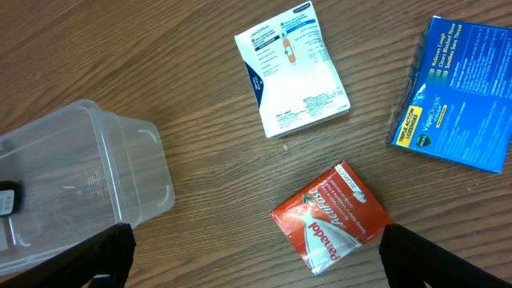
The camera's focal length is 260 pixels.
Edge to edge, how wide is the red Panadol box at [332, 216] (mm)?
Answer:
85 mm
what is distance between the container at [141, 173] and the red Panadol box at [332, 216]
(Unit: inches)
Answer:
7.3 in
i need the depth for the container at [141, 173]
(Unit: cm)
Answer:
25.2 cm
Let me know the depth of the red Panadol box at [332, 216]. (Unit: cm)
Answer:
23.3 cm
